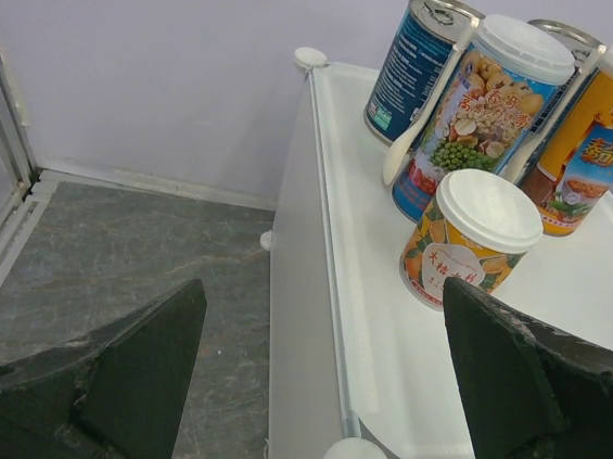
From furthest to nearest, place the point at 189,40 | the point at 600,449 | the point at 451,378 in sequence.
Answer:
the point at 189,40 > the point at 451,378 > the point at 600,449

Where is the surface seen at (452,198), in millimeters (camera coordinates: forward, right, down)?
(242, 85, -18)

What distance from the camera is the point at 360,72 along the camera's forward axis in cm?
45.9

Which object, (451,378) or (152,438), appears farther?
(451,378)

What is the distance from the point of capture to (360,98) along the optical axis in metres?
0.436

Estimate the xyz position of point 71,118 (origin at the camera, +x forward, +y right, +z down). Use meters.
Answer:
(0.641, -0.348, -0.164)

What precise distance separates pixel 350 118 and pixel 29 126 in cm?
52.6

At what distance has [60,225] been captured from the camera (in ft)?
2.055

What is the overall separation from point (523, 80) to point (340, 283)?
0.163 meters

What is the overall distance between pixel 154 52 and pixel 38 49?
5.97 inches

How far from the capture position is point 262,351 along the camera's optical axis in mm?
559

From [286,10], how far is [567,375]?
0.532m

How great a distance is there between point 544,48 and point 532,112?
0.038m

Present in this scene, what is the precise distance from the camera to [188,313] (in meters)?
0.135

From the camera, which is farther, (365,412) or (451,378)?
(451,378)

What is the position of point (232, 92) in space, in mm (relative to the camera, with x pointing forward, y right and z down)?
(591, -101, -189)

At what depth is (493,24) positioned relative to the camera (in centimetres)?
25.3

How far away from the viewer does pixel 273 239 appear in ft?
2.079

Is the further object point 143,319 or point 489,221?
point 489,221

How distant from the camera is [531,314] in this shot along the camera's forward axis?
293 millimetres

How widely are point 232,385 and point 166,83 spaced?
410 mm

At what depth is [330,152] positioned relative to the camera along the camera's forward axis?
14.08 inches

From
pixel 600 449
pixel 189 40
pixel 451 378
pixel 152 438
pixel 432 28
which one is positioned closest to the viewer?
pixel 600 449
